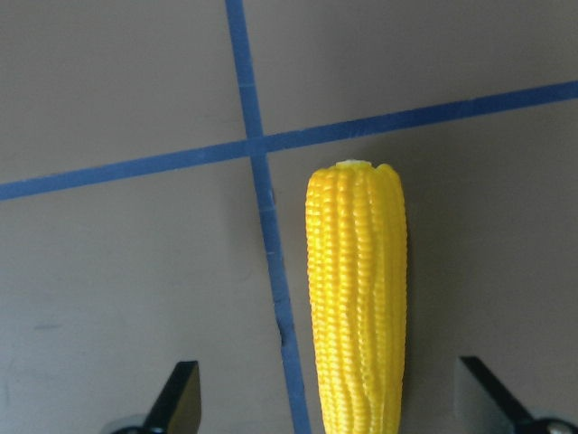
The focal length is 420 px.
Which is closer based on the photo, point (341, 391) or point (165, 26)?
point (341, 391)

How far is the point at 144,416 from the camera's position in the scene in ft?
0.85

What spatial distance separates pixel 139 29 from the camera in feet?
0.78

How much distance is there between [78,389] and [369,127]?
240 mm

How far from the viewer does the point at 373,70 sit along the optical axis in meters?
0.23

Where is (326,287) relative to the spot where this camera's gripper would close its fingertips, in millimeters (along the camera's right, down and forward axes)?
(5, -23, 49)

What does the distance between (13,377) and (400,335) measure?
0.24 metres

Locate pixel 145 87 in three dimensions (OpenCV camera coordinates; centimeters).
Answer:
(-8.5, -7.5, 24.2)

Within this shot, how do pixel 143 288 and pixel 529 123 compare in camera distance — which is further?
pixel 143 288

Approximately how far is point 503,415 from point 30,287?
0.863ft

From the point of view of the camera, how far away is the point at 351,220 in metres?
0.20

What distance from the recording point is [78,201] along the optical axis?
251mm

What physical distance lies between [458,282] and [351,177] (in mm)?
97

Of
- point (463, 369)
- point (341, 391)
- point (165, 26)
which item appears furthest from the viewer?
point (165, 26)

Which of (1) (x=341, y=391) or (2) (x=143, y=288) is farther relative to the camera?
(2) (x=143, y=288)

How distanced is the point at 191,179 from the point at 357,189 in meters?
0.10

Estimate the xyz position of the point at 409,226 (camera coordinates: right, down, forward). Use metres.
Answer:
(0.067, 0.006, 0.241)

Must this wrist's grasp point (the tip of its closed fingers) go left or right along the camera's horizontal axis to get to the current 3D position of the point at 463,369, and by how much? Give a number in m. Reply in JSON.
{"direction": "right", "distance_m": 0.044}

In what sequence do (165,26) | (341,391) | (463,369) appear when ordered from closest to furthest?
(463,369) < (341,391) < (165,26)

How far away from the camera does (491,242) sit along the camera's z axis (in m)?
0.24

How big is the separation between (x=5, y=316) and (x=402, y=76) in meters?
0.28

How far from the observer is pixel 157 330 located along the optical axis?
0.835 feet

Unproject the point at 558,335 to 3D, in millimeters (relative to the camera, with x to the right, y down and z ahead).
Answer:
(154, 69, 241)

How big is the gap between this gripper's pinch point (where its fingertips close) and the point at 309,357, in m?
0.10

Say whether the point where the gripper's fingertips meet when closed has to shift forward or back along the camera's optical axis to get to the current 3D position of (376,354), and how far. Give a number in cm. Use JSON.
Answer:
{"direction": "forward", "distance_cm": 4.7}

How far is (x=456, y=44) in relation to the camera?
230 millimetres

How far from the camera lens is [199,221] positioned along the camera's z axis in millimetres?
248
